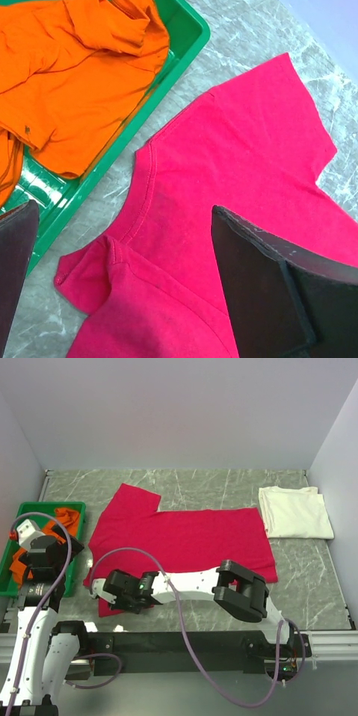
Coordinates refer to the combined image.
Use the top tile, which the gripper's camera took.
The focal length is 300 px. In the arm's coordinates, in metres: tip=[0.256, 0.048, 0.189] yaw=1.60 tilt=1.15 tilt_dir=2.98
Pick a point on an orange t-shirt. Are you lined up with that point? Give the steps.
Orange t-shirt: pixel (7, 89)
Where the gripper would land if lowered vertically: (62, 227)
Gap right in the image ≈ -0.066 m
Gap up in the image ≈ 0.118 m
Image right, in the arm's axes = (cos(yaw), sin(yaw)) = (cos(1.60), sin(1.60)) = (-0.029, 1.000)
Image up, in the arm's axes = (-sin(yaw), cos(yaw)) = (-1.000, -0.029)
Move = gap right × image right + gap up × image up = -0.066 × (-0.029, 1.000) + 0.118 × (-1.000, -0.029) = (-0.116, -0.069) m
Goal = tip + move = (0.256, 0.048) + (-0.116, -0.069) = (0.140, -0.021) m
Distance to move = √((-0.116)² + (-0.069)²) = 0.135 m
Lined up (within 0.02 m)? 0.135 ≥ 0.02, so no
